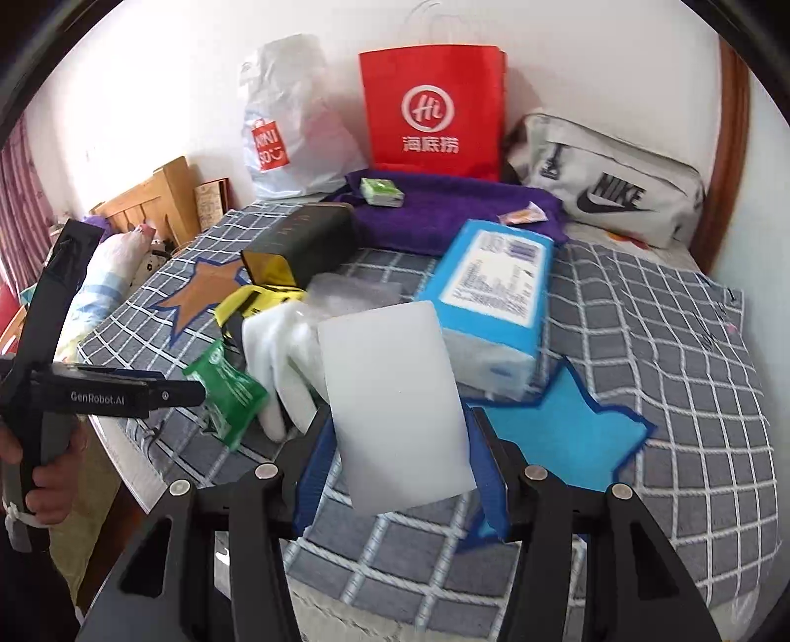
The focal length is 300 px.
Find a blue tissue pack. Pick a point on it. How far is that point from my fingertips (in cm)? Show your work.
Where the fingertips would meet: at (404, 419), depth ≈ 12.9 cm
Blue tissue pack: at (487, 288), depth ≈ 21.1 cm
Ahead = object depth - fingertip depth = 21.1 - 12.9 = 8.2 cm
Right of the fingertips ≈ 6.0 cm
Down from the fingertips ≈ -7.1 cm
Straight-line distance = √(ahead² + right² + down²) = √(8.2² + 6.0² + (-7.1)²) = 12.4 cm
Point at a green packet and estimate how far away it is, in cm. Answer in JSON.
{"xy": [234, 395], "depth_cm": 20.6}
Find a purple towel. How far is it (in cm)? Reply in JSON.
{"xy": [437, 204], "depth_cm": 44.5}
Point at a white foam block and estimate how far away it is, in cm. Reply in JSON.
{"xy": [390, 382], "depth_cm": 11.2}
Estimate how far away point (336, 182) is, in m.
0.50
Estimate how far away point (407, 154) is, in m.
0.47
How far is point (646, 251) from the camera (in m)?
0.35
